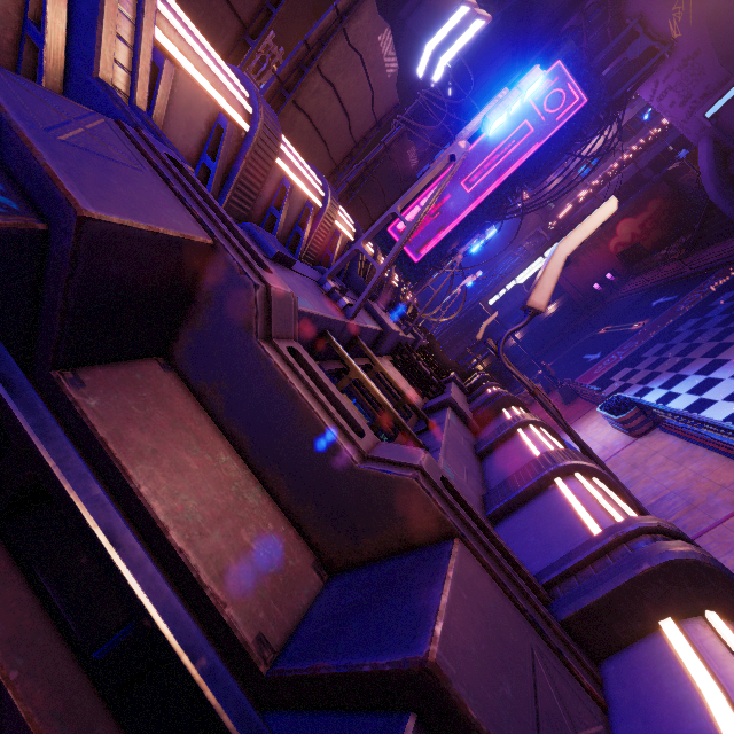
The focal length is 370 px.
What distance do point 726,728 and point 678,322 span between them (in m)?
23.3

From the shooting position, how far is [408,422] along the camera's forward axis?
553 cm

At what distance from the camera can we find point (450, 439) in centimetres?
410

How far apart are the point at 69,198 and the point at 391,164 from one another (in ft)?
46.8

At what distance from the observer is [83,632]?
0.96 m

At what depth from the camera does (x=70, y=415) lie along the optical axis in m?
1.26

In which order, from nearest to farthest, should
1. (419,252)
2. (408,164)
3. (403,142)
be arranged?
(403,142), (408,164), (419,252)

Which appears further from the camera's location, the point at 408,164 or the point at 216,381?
the point at 408,164

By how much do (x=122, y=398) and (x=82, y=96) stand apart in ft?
5.52

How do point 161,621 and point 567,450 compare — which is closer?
point 161,621

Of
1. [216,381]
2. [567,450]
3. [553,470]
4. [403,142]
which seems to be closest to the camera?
[216,381]

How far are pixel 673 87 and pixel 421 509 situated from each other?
99.8ft

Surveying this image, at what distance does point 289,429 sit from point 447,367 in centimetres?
1534

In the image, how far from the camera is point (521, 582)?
142 cm

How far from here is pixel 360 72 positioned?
9.00 m

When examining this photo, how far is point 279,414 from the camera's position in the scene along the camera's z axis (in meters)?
1.52

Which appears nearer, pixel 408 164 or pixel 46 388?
pixel 46 388

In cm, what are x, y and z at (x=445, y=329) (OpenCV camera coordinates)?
(920, -436, 4297)

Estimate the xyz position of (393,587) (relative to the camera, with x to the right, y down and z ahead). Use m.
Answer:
(0.09, 0.73, 1.22)

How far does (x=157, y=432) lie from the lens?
139cm

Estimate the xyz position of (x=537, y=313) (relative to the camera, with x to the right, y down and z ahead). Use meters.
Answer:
(1.88, -0.59, 4.04)

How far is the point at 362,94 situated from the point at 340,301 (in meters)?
8.30

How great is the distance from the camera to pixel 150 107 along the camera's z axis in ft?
7.84
